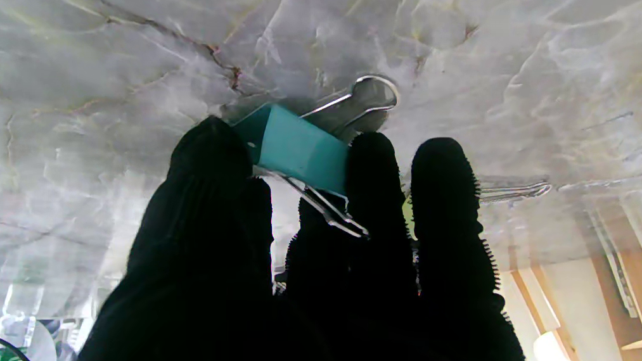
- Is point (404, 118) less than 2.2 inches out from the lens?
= nope
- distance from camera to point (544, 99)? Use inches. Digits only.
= 5
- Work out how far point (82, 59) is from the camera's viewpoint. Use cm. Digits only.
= 9
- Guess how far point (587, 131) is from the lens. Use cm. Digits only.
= 15
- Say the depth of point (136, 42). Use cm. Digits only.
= 9
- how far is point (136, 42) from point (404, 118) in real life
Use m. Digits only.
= 0.09
